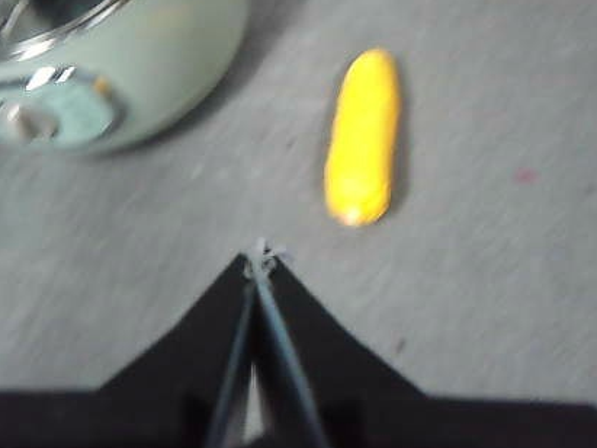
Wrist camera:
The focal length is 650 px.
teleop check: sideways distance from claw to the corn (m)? 0.065 right
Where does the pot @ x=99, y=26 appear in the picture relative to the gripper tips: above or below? above
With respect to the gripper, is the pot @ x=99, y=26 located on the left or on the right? left
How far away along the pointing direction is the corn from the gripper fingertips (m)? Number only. 0.277
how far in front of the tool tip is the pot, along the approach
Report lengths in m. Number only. 0.292
